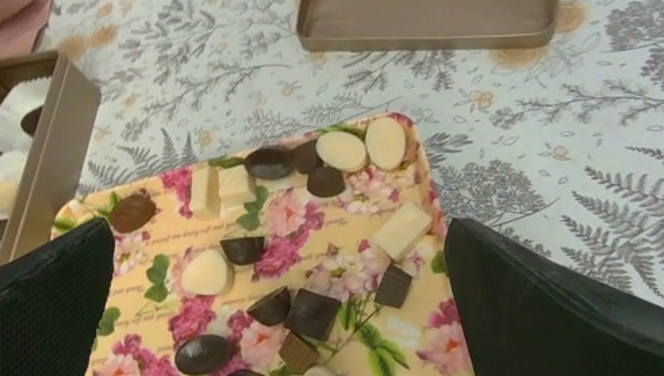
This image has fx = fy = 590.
In terms of depth, which comes first from the camera: the spot at pixel (180, 6) or the spot at pixel (268, 345)?
Answer: The spot at pixel (268, 345).
Where along the depth axis is the spot at pixel (296, 33), counting from the camera? Roughly is fine.
Answer: 504 millimetres.
Give me the direct distance from the spot at pixel (54, 283) to the spot at pixel (544, 133). Roughly is fine.
Answer: 360 millimetres.
Give the depth of the spot at pixel (54, 283) relative to the camera. Roughly is fine.
Answer: 108 millimetres.
Along the viewing direction, how far away is the spot at pixel (249, 227)? Roughly is fine.
Answer: 422 millimetres.
Work out how far the spot at pixel (296, 33) is from the spot at pixel (249, 227). Roughly is fine.
Answer: 185 millimetres.
What is the Euclidean distance between the spot at pixel (379, 172) and the spot at pixel (268, 345)? Roughly is fine.
Answer: 140 millimetres.
What depth does the camera see the spot at pixel (379, 172) at? Roughly is fine.
Answer: 418 millimetres.
